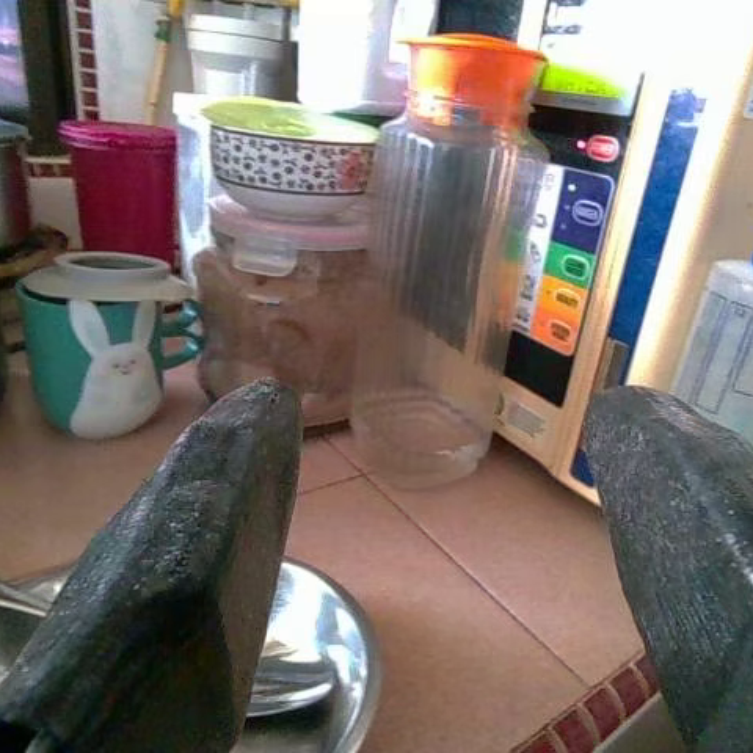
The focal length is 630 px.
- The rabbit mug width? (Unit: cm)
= 10.4
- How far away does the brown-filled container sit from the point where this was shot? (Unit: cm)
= 37.5
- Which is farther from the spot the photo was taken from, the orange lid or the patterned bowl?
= patterned bowl
